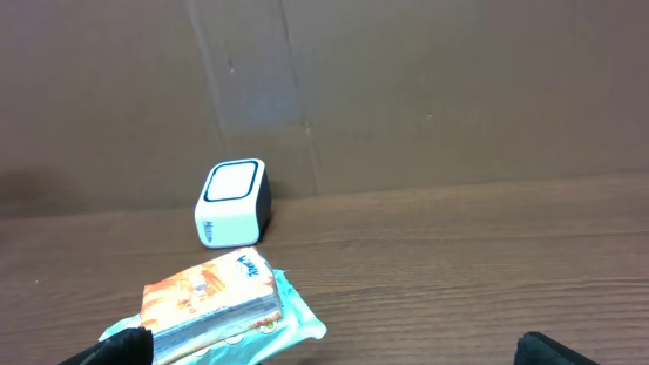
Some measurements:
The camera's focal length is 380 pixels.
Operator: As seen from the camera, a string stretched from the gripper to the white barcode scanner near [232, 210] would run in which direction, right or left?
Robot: left
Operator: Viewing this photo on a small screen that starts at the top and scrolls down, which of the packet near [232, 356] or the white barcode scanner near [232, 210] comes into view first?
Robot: the white barcode scanner
